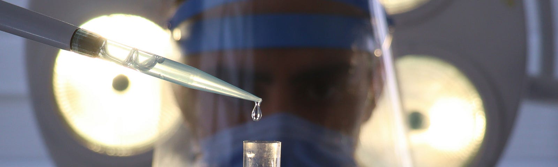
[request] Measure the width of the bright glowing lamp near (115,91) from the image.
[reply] 18.0 cm.
